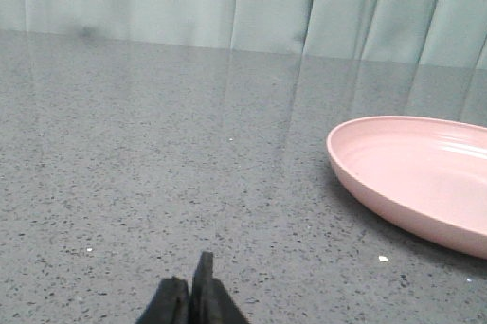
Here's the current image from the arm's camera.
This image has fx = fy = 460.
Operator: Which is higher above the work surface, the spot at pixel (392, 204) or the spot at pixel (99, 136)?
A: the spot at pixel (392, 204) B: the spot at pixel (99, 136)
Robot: A: the spot at pixel (392, 204)
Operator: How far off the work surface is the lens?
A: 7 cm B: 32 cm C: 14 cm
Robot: C: 14 cm
